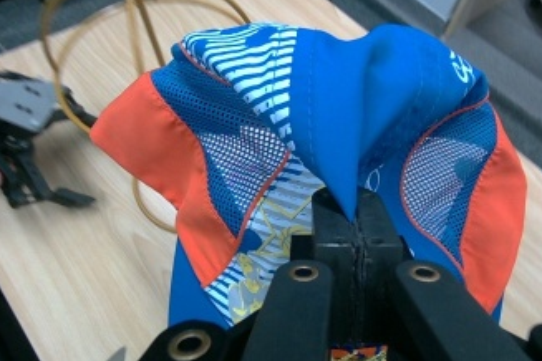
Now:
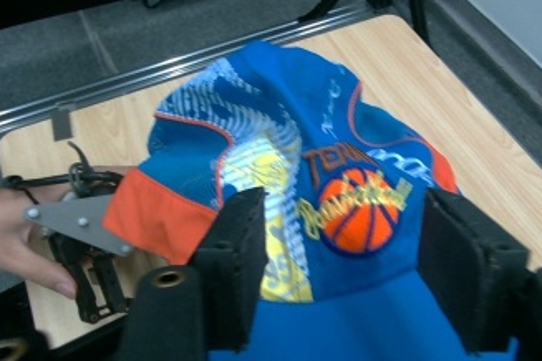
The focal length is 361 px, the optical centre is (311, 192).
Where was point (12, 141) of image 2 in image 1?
out of view
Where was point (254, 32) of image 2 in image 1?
hidden
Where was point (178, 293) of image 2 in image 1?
on the gripper
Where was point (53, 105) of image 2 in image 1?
out of view
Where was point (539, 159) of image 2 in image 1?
hidden
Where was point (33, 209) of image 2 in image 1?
out of view
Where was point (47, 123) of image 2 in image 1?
out of view
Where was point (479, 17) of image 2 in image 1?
out of view
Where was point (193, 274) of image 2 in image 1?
on the gripper
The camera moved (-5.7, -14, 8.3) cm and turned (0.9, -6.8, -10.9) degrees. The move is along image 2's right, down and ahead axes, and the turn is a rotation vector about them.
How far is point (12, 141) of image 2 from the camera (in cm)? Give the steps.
Match in image 1: out of view, so can't triangulate
Depth by eye ≈ 43.0 cm
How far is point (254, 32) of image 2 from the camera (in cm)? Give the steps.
Match in image 1: hidden, so can't triangulate
Depth by eye ≈ 143.0 cm
